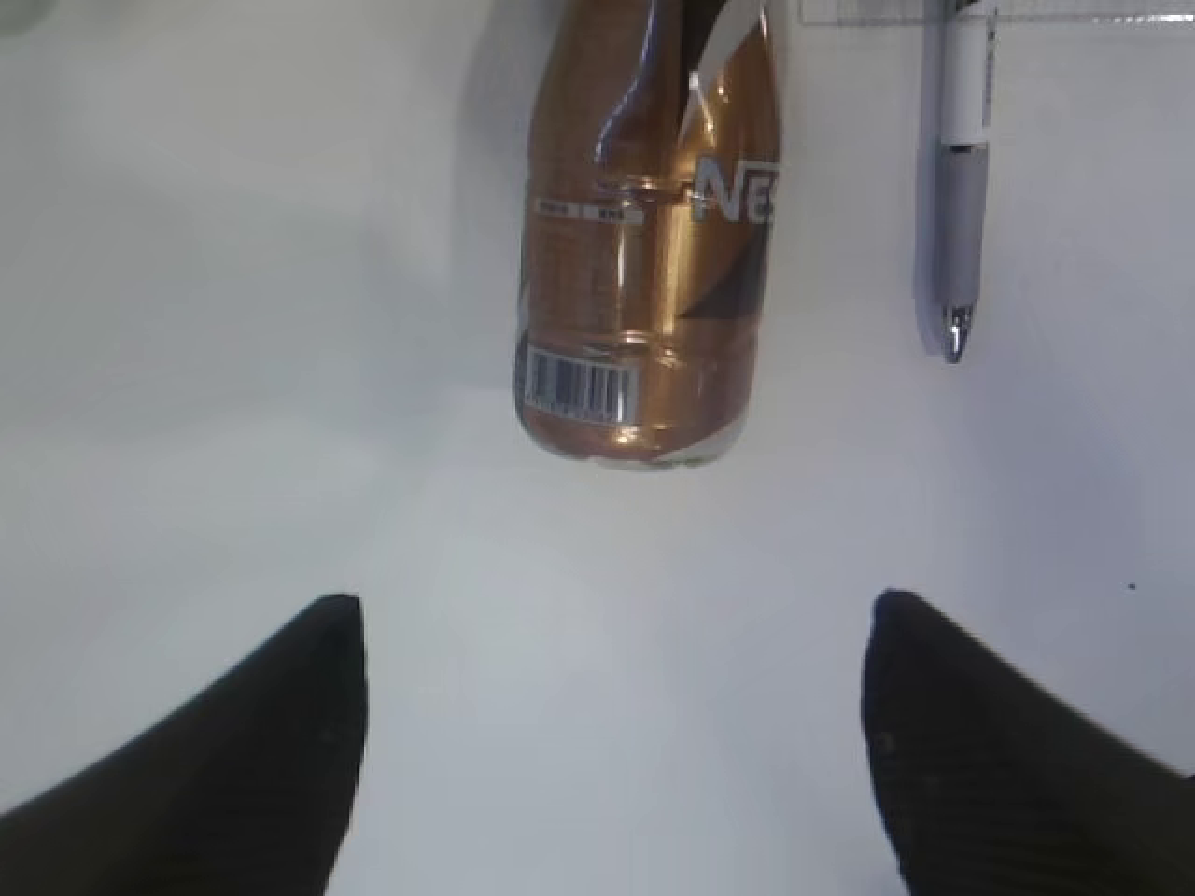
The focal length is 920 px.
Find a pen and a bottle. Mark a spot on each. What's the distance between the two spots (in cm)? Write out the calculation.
Pen: pixel (968, 28), depth ~ 21.8 cm
Bottle: pixel (654, 148), depth ~ 18.7 cm
Offset across the image ~ 8.4 cm
Depth offset = 21.8 - 18.7 = 3.1 cm
Distance = sqrt(offset across the image**2 + depth offset**2) = sqrt(8.4**2 + 3.1**2) = 9.0 cm
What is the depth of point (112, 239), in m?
0.26
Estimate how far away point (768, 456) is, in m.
0.26
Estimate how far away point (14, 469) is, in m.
0.28
